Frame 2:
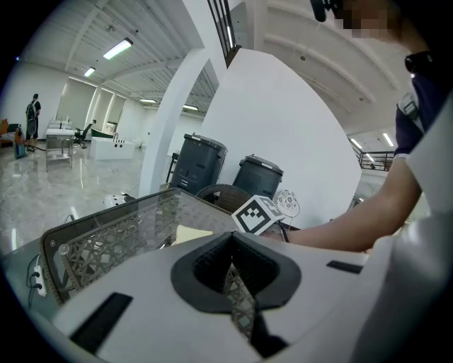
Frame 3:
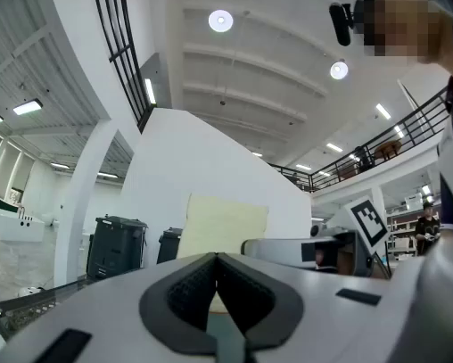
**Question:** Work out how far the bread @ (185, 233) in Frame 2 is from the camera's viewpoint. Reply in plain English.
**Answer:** It's about 0.28 metres away.

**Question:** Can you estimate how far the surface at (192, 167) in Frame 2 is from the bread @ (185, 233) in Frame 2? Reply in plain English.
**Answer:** ~1.11 metres

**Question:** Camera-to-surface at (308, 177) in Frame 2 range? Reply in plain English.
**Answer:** The camera is 1.82 metres from the surface at (308, 177) in Frame 2.

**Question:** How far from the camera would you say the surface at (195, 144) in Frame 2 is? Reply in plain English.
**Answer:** Around 1.25 metres.

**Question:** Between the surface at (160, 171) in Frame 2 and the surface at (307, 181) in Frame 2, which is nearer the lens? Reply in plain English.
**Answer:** The closer one is the surface at (160, 171) in Frame 2.

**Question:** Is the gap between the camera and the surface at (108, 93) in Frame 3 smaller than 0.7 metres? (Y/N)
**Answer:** N.

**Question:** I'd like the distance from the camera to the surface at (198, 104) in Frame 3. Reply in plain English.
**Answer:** Roughly 5.50 metres.

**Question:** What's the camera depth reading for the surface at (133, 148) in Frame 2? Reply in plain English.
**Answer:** It's roughly 2.98 metres from the lens.

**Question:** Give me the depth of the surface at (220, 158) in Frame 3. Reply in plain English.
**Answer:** About 2.73 metres from the camera.

